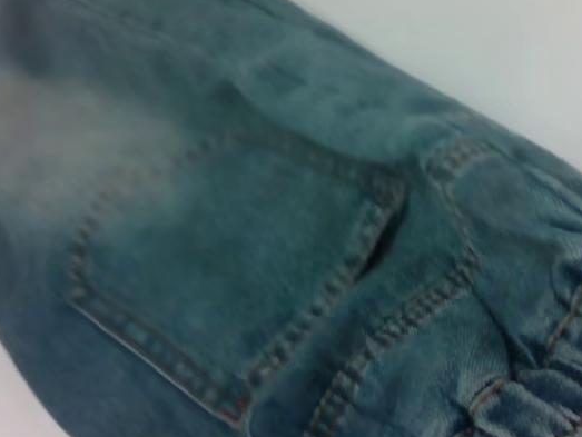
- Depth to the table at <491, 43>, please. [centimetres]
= 31.1
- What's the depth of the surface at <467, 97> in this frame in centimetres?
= 30.2
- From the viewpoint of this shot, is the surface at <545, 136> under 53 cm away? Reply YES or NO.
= YES
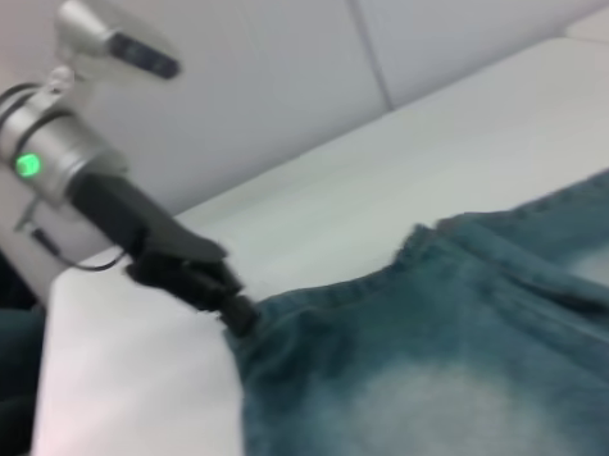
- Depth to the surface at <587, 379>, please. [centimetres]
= 36.8
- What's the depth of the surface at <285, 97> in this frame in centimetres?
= 82.5
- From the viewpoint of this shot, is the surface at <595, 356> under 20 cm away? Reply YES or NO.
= NO
